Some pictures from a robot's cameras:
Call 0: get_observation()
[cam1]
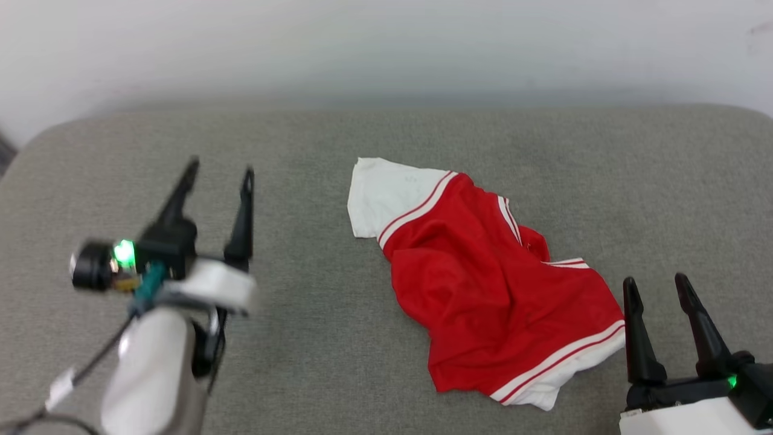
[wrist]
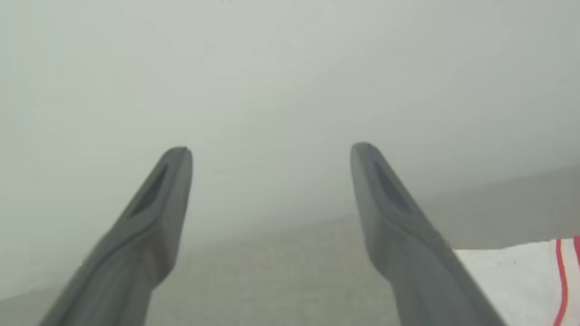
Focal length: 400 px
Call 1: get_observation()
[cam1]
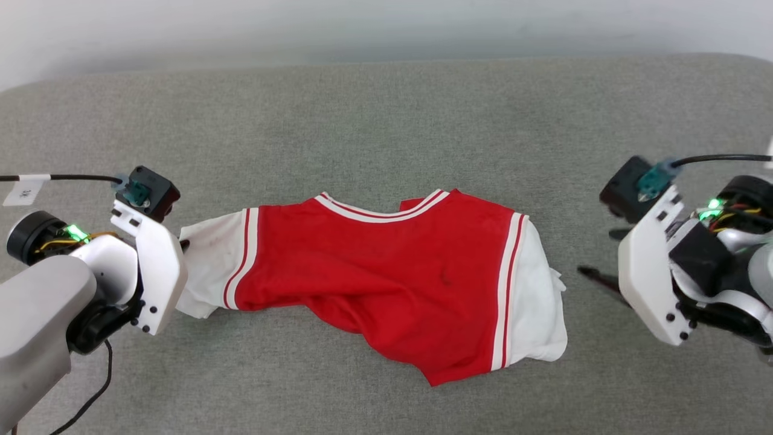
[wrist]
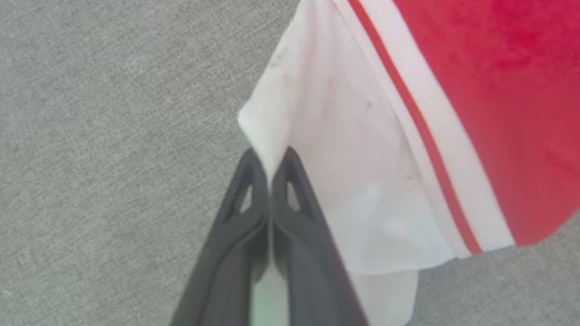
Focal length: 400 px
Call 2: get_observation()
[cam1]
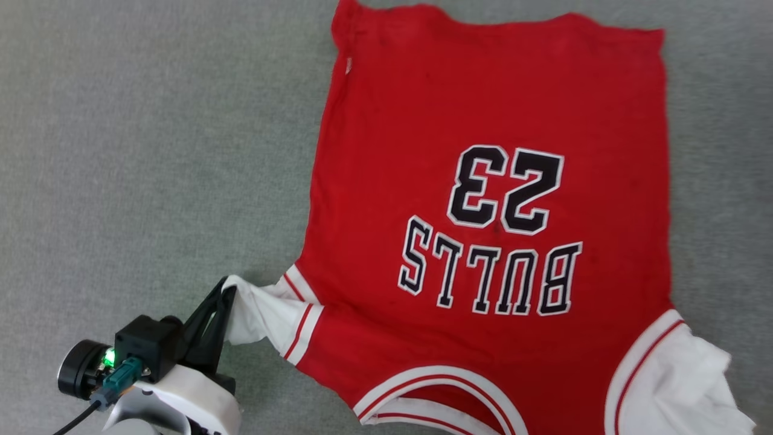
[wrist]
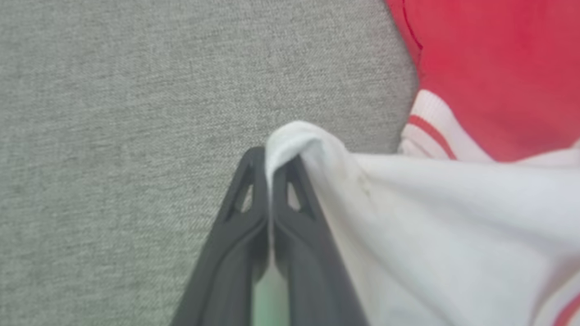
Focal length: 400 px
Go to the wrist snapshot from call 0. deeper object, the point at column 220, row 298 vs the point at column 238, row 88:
The point at column 238, row 88.
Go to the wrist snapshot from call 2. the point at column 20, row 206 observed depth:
13 cm.
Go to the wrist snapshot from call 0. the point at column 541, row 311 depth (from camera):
29 cm.
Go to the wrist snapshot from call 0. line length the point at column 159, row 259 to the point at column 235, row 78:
49 cm.
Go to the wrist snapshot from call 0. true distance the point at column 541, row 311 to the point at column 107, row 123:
53 cm.
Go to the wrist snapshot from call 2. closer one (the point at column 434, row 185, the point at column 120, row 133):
The point at column 434, row 185.
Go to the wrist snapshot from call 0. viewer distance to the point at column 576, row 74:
61 cm.
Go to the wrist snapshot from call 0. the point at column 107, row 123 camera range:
55 cm.
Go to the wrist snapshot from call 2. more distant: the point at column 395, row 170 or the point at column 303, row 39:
The point at column 303, row 39.
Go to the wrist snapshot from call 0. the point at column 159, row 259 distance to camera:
8 cm.
